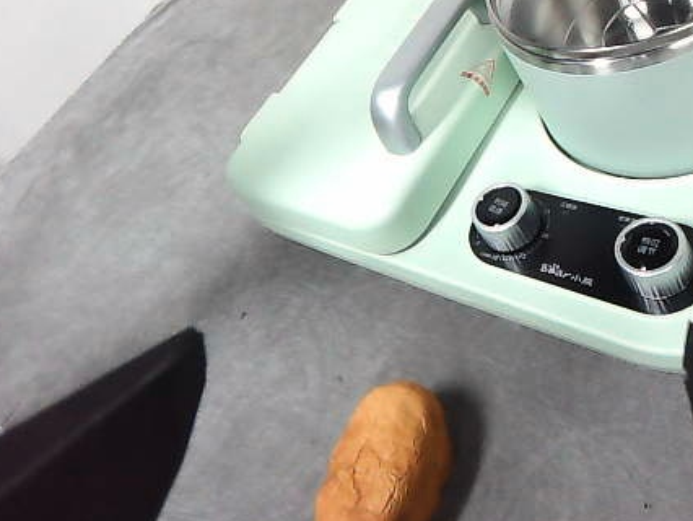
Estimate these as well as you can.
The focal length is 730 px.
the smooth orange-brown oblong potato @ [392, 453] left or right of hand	Left
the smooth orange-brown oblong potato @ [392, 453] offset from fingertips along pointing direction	18.2 cm
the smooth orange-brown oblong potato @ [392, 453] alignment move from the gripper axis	2.6 cm left, then 18.6 cm down
